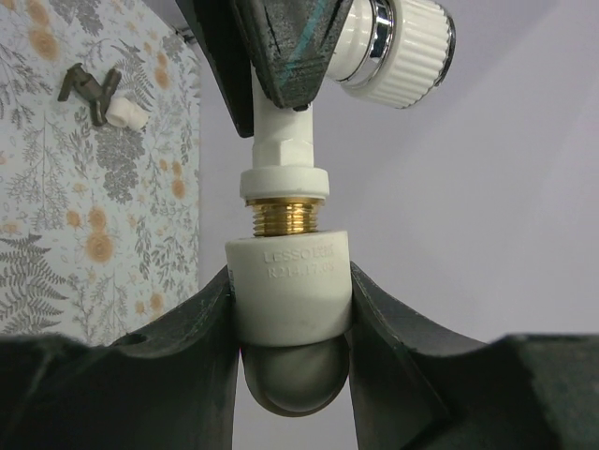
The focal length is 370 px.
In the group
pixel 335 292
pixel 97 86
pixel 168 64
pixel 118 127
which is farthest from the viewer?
pixel 168 64

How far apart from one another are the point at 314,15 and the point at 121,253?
1.796ft

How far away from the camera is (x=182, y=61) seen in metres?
0.774

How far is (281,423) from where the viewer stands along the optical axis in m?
0.638

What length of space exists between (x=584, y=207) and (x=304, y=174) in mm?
606

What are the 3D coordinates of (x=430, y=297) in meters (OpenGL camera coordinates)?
(0.214, -0.115, -0.592)

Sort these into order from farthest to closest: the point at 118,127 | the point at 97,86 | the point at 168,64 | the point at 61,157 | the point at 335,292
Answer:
the point at 168,64, the point at 118,127, the point at 97,86, the point at 61,157, the point at 335,292

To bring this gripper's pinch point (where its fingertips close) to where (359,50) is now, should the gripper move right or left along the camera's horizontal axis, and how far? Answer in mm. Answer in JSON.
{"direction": "right", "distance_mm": 22}

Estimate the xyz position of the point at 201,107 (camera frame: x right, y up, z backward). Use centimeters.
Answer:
(-21.6, 26.6, -81.9)

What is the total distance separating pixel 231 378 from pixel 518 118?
0.647m

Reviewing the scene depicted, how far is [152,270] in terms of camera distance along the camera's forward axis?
0.616 meters

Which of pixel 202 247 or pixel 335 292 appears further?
pixel 202 247

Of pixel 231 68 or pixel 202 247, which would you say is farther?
pixel 202 247

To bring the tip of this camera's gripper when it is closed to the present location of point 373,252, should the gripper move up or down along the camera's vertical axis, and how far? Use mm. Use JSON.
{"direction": "down", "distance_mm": 28}

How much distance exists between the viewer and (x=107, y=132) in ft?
1.838

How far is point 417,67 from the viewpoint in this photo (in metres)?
0.120

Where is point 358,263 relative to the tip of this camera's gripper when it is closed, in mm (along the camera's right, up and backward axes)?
(108, -48, -490)

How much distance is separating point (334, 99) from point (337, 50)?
0.625 metres

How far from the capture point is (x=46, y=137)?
1.532ft

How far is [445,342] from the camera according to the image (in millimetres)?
70

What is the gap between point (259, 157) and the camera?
110 millimetres

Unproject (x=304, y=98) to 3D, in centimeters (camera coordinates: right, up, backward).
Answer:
(0.2, 3.5, -10.0)

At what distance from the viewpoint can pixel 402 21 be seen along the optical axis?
0.373 feet

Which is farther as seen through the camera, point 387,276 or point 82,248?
point 387,276

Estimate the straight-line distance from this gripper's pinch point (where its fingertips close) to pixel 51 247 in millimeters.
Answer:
434

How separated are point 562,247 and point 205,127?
69.9 cm

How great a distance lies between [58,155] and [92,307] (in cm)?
20.9
